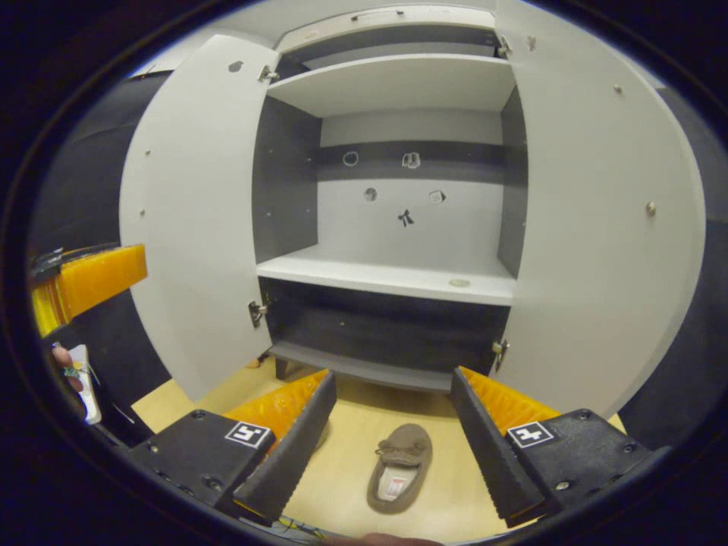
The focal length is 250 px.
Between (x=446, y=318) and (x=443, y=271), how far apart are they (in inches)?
9.02

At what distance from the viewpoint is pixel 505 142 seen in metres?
0.40

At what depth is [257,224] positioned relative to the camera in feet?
1.49

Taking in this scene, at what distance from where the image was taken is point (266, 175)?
0.45 m

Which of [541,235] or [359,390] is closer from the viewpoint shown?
[541,235]

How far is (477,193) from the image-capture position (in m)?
0.51

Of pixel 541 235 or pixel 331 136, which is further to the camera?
pixel 331 136

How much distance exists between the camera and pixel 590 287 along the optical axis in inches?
4.67

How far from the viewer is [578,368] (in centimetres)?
11.6

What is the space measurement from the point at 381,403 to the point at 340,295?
351mm

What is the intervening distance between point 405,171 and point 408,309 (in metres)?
0.41

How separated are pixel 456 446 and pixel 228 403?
19.78 inches

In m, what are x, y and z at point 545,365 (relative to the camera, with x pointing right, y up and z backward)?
(0.174, -0.103, -0.170)

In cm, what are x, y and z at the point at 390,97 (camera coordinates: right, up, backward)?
(4.5, 47.4, -42.9)

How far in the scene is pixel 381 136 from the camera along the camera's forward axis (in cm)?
54.6

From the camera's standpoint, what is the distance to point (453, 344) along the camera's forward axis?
488 mm

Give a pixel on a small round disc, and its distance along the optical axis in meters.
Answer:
(459, 283), 0.349 meters

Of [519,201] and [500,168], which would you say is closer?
[519,201]
